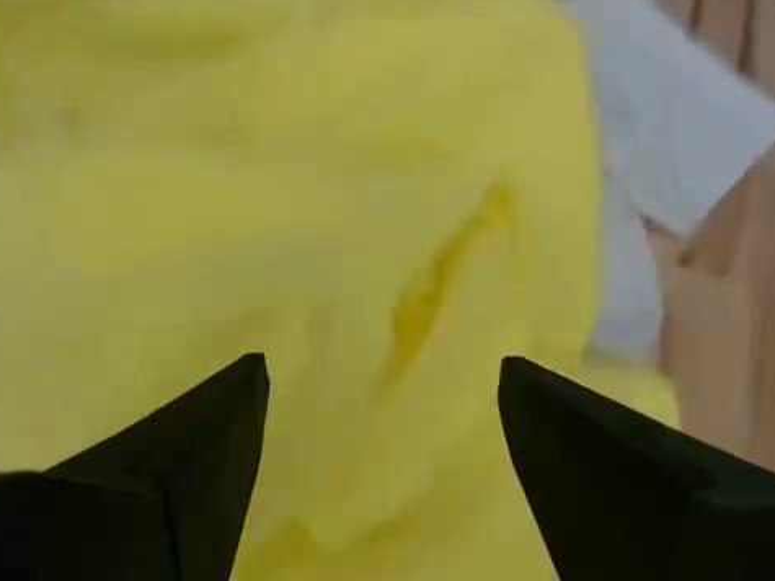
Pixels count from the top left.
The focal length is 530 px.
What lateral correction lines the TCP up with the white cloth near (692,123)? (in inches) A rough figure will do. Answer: 8 inches right
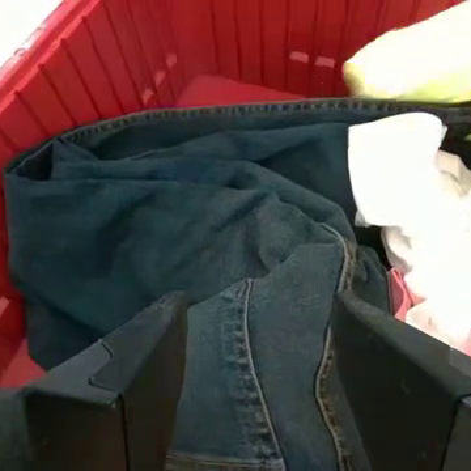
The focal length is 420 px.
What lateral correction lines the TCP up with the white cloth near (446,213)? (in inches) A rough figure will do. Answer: 7 inches right
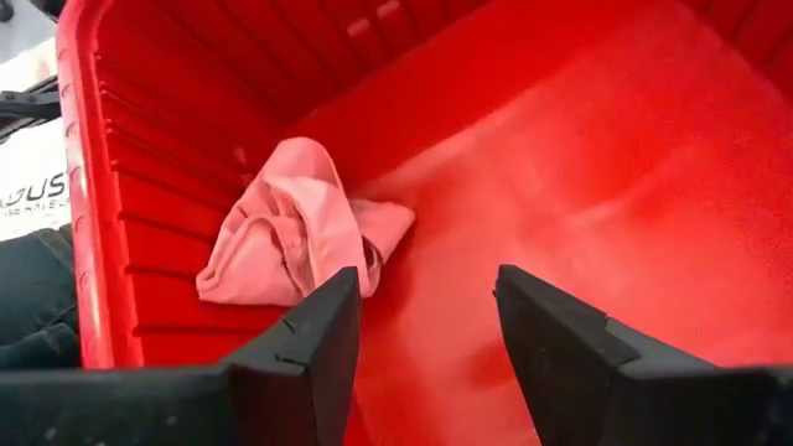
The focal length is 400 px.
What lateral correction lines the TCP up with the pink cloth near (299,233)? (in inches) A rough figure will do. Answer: 3 inches left
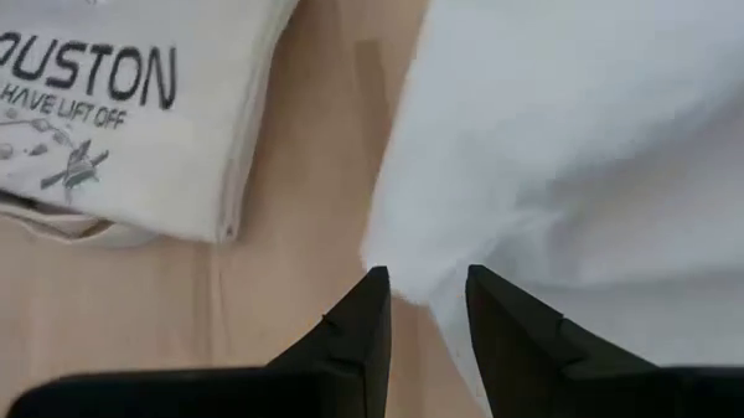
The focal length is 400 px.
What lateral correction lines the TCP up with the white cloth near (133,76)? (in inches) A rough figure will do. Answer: 6 inches left
